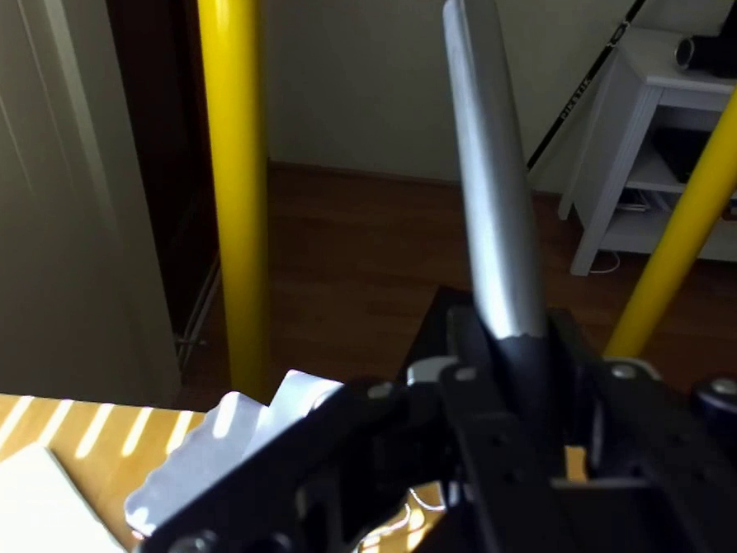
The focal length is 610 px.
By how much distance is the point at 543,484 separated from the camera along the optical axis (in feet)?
0.284

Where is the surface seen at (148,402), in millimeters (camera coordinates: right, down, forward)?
(-438, 253, 1245)

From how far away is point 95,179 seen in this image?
2.910ft

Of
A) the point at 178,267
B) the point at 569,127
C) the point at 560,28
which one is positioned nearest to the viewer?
the point at 178,267

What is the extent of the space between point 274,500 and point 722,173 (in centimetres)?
90.1

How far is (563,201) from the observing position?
196.8cm

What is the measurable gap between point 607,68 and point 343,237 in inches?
35.35

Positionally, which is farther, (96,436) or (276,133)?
(276,133)

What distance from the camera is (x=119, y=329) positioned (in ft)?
3.459

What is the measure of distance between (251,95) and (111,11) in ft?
1.459

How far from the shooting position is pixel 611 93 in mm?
1602

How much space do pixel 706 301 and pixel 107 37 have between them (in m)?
1.660

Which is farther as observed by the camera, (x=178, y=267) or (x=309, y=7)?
(x=309, y=7)

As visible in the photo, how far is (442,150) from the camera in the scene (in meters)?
2.034

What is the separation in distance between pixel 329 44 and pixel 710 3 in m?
1.050

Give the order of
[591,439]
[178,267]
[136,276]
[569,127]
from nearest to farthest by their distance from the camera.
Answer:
[591,439]
[136,276]
[178,267]
[569,127]

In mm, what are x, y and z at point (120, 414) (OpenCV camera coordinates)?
(-174, 98, 440)

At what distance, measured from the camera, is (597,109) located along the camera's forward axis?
1.709 meters

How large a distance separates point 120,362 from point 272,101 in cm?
116.0

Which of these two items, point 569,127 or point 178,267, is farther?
point 569,127

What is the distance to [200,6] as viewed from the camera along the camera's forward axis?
0.609m

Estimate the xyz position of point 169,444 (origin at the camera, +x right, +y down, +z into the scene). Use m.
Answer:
(-0.135, 0.115, 0.423)

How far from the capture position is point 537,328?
147 mm
